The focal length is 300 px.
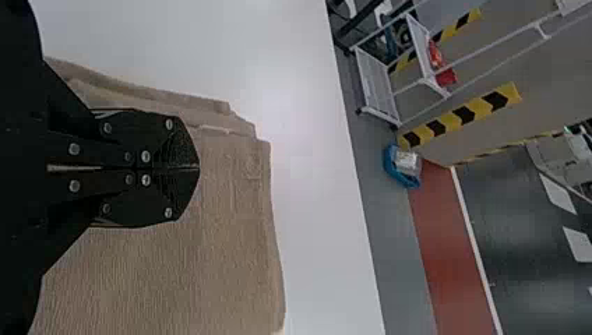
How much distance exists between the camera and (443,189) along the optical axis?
2508mm

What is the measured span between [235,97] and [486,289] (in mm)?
2768

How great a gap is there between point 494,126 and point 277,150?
2188 millimetres

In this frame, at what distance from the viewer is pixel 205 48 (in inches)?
13.45

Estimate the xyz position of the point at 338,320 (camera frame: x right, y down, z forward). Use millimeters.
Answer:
(41, 167, 327)

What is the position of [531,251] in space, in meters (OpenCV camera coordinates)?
(2.673, 0.994, 3.480)

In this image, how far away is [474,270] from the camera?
2356 millimetres

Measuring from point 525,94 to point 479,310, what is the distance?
1.532 meters

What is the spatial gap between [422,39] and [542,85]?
0.729m

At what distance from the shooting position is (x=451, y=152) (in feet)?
7.881

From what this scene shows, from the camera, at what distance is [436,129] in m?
2.088

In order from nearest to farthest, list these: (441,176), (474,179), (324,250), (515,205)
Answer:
(324,250)
(441,176)
(474,179)
(515,205)

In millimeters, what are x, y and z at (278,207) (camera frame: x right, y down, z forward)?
(-24, 44, 329)

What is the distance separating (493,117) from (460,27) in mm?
664

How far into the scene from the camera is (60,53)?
0.792 ft

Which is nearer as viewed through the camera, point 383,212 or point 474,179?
point 383,212

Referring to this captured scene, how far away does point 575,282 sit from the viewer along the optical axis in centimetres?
430.4

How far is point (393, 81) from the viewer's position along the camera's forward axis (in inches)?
94.80

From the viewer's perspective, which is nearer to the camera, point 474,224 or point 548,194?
point 474,224

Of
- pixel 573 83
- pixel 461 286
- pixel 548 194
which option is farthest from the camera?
pixel 548 194

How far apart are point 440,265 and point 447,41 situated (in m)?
1.556

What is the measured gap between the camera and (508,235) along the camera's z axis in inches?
125.42

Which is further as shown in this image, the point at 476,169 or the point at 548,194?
the point at 548,194
